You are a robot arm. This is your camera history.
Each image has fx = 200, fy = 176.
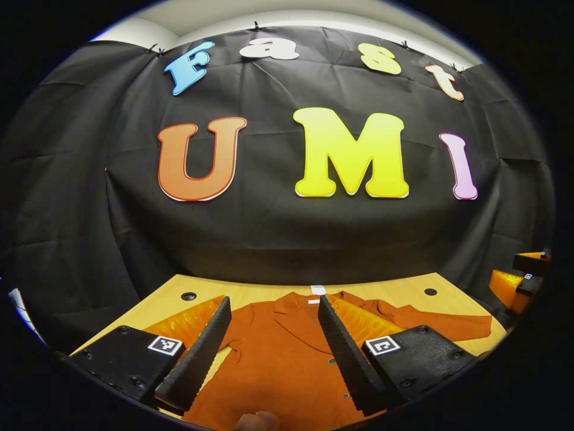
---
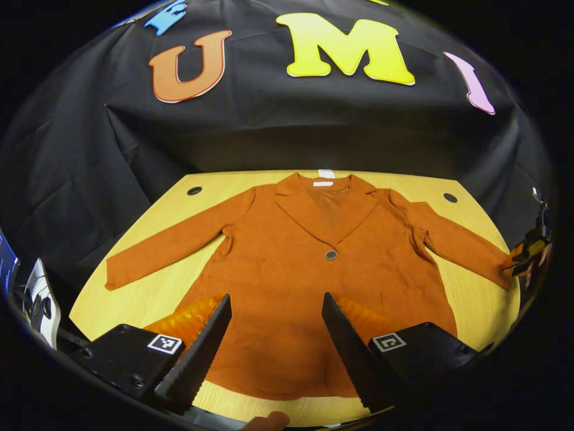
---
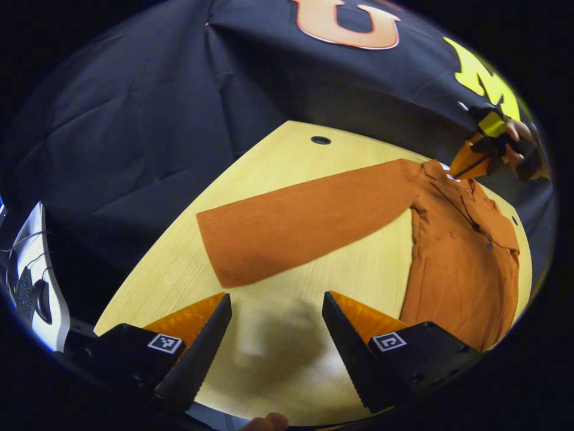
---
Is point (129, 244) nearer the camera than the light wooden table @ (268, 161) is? no
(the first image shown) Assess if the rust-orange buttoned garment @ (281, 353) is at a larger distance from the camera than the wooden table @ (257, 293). no
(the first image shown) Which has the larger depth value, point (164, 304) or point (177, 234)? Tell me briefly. That's point (177, 234).
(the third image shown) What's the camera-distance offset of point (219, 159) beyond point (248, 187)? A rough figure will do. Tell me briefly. Around 294 mm, I think.
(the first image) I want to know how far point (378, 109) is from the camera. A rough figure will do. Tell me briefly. 491 mm from the camera.
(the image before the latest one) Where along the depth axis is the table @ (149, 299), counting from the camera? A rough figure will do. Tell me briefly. About 260 mm.
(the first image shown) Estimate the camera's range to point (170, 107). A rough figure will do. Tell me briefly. It's roughly 486 mm from the lens.
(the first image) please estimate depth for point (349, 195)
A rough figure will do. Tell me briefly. 502 mm or so.
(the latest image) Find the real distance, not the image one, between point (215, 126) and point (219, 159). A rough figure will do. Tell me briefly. 135 mm or so.
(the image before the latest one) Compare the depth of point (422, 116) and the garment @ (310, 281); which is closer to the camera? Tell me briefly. It's the garment @ (310, 281).
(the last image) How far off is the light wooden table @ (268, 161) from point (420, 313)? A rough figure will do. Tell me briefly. Estimated: 378 mm.
